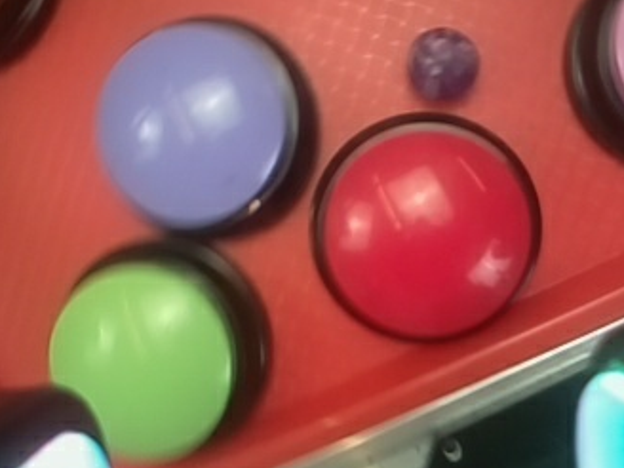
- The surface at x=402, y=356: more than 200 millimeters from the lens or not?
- yep
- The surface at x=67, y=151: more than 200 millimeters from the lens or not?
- yep
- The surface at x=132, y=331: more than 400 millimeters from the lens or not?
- nope
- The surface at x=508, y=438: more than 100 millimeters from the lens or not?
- yep
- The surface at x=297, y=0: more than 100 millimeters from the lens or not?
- yep
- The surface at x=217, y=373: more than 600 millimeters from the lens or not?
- nope
